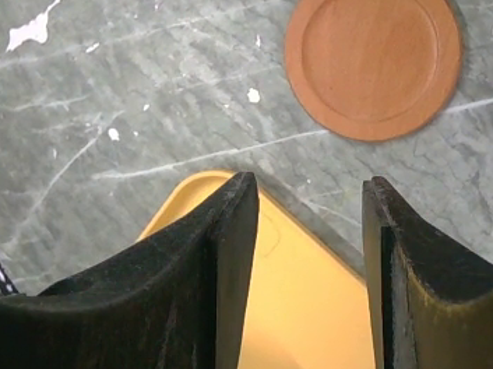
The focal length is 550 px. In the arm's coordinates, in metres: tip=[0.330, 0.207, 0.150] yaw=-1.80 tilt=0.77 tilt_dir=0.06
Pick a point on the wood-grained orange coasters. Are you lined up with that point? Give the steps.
Wood-grained orange coasters: at (374, 48)
Spot straight below the gripper: (395, 115)
Gap right in the image ~ -0.011 m
Gap up in the image ~ 0.033 m
Image right, in the arm's axes = (cos(yaw), sin(yaw)) = (cos(-1.80), sin(-1.80)) = (-0.227, -0.974)
Image up, in the arm's axes = (-sin(yaw), cos(yaw)) = (0.974, -0.227)
Move = gap right * image right + gap up * image up = -0.011 * (-0.227, -0.974) + 0.033 * (0.974, -0.227) = (0.035, 0.003) m
Goal = tip + move = (0.330, 0.207) + (0.035, 0.003) = (0.365, 0.210) m
Distance to move = sqrt(0.035**2 + 0.003**2) = 0.035 m
Lined up (within 0.02 m)? 0.035 >= 0.02, so no
